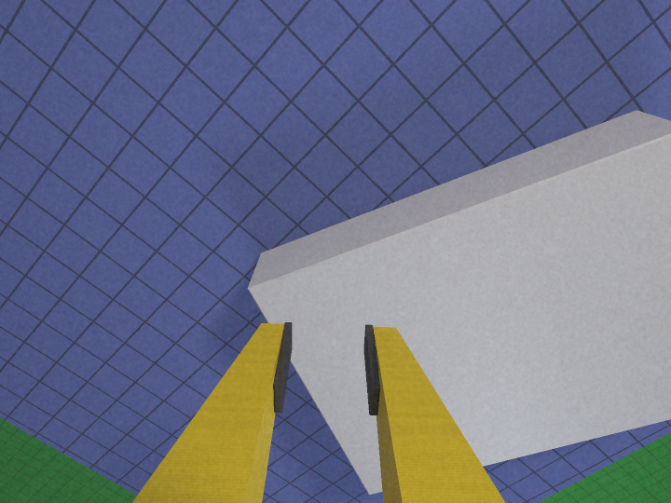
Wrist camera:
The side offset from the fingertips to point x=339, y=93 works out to 3 mm to the right.
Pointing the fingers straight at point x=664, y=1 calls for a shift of 127 mm to the right and 93 mm up.
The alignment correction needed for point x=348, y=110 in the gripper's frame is 7 mm to the right and 53 mm up.
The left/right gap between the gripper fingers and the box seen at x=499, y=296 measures 71 mm to the right.
